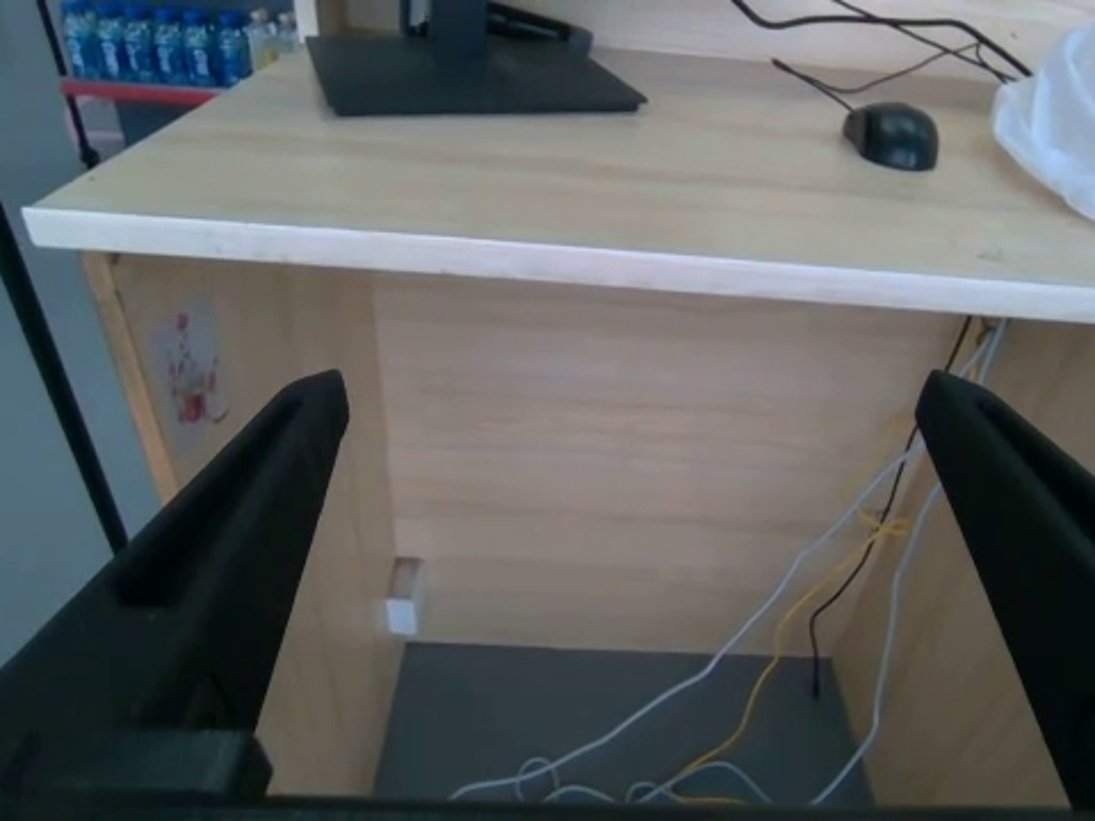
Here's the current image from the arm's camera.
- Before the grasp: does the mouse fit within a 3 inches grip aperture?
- yes
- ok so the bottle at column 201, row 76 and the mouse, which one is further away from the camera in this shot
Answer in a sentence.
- The more distant is the bottle.
